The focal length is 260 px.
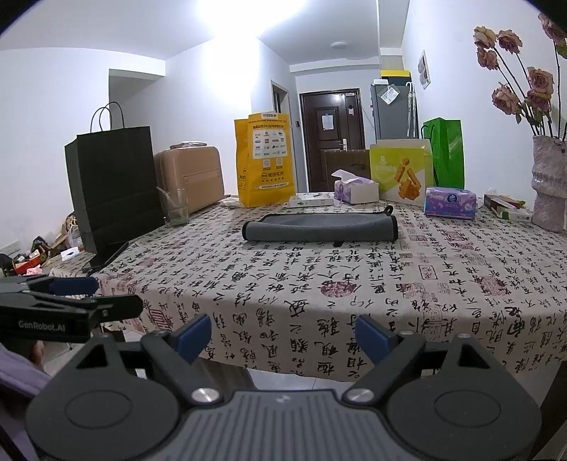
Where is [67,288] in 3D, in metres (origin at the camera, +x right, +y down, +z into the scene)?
(-0.221, 0.033, 0.199)

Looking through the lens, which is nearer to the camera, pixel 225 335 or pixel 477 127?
pixel 225 335

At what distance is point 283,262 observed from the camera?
411 mm

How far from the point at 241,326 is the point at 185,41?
151.91 inches

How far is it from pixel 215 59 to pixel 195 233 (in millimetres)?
3311

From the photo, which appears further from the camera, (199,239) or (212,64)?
(212,64)

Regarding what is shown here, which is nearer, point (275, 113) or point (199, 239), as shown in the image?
point (199, 239)

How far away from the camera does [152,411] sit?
46 millimetres

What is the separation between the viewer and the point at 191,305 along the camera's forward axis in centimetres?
33.5

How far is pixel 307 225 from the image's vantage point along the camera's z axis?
1.782ft

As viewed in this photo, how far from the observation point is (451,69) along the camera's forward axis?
3.731ft

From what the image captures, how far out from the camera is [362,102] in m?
4.184

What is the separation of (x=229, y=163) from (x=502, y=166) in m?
2.964

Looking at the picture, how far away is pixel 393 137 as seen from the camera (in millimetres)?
2898

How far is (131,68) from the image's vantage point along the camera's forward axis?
2323 millimetres

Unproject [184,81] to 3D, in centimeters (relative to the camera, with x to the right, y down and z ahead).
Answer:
(-138.3, -240.8, 286.9)

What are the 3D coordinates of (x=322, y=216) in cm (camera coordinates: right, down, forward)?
(8.8, -9.0, 60.0)

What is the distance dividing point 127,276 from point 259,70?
3.612 metres

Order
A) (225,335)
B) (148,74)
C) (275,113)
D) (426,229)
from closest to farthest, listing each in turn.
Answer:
(225,335) → (426,229) → (275,113) → (148,74)

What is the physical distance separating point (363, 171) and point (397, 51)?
3.111 metres

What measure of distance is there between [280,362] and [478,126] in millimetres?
1494

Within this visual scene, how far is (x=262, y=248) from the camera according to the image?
1.570ft

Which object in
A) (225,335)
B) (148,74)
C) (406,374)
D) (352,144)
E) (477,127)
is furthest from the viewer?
(352,144)
